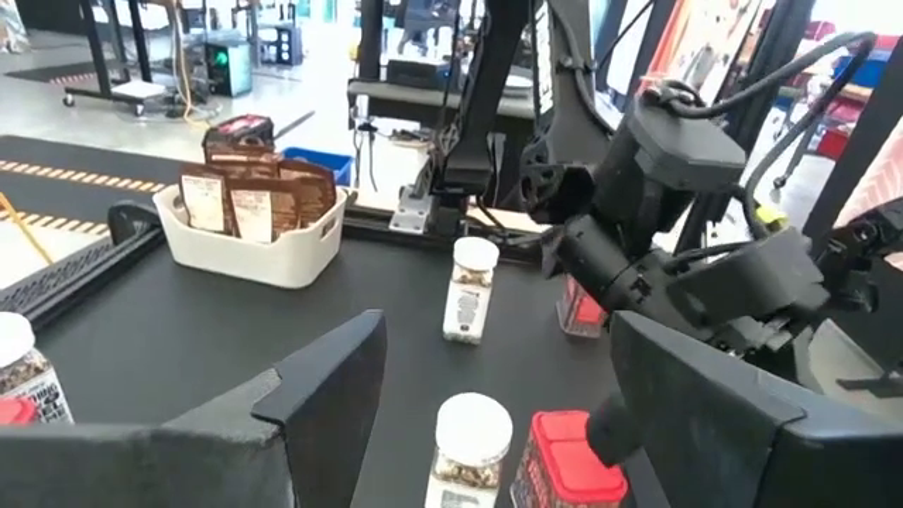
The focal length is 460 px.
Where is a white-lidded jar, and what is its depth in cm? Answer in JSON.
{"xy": [474, 249], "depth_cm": 46.8}
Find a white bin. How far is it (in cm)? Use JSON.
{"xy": [284, 263], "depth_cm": 51.8}
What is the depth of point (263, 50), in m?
5.18
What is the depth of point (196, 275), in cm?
53.6
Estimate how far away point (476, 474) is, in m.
0.26
